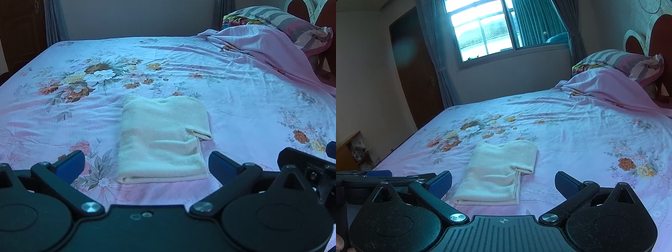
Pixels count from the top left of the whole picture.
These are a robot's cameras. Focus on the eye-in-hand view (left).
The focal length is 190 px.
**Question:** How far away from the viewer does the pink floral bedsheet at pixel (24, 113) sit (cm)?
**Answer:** 58.6 cm

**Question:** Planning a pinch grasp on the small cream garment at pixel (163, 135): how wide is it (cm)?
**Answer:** 19.1 cm

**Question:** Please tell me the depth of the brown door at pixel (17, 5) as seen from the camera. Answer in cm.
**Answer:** 175.5 cm

